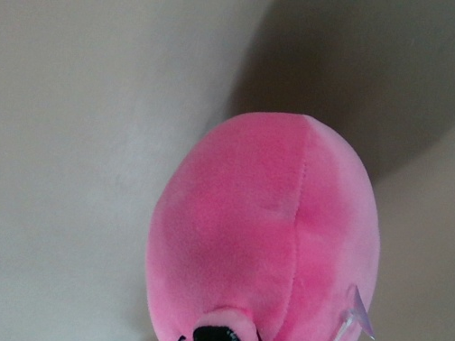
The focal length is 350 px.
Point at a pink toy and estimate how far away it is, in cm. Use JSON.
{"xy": [264, 244], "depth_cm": 14.0}
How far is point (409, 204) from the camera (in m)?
0.319
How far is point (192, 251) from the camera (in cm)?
14.3
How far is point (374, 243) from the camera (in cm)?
19.0
